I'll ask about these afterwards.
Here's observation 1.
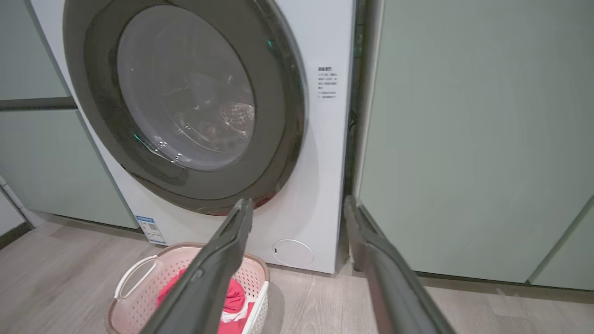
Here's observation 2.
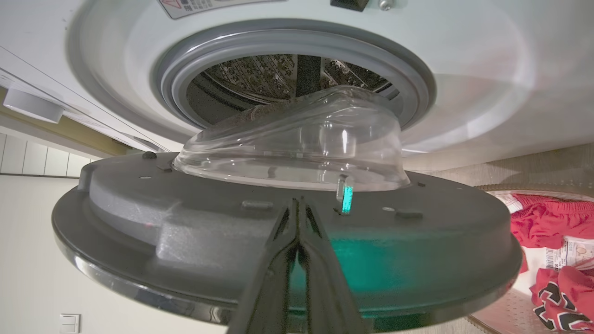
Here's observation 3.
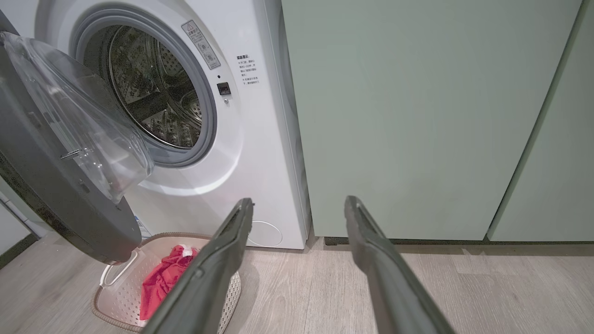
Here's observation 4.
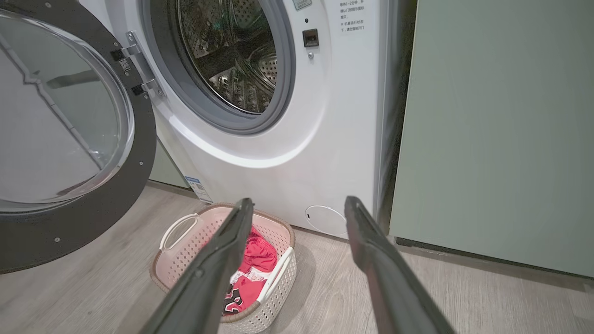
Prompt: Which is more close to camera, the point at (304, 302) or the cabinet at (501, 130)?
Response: The cabinet at (501, 130).

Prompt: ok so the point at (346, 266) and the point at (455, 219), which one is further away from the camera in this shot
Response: The point at (346, 266).

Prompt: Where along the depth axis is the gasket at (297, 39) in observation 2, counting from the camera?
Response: About 175 millimetres.

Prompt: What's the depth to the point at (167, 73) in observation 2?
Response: About 207 millimetres.

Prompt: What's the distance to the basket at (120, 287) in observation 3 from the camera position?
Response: About 542 millimetres.

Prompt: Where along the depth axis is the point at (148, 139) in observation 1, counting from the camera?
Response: About 518 millimetres.

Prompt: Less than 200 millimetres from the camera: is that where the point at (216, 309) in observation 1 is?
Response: Yes.

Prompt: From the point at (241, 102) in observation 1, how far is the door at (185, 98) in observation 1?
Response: About 131 millimetres.

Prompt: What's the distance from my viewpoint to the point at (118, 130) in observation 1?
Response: About 493 millimetres.

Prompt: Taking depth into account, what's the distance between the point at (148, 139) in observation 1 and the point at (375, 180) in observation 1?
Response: About 507 millimetres.

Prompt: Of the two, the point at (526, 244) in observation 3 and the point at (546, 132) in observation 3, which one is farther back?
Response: The point at (526, 244) in observation 3.

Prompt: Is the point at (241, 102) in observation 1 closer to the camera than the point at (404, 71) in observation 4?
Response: No.

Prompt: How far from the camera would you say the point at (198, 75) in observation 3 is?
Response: About 445 millimetres.

